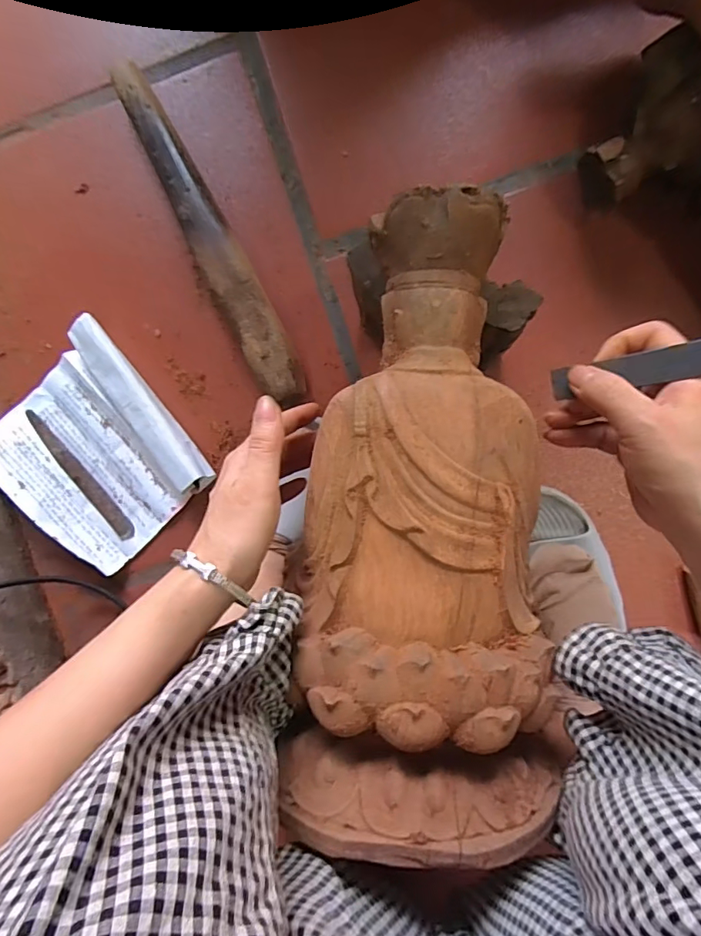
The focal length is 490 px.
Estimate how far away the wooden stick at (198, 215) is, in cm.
50.8
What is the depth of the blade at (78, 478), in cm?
53.9
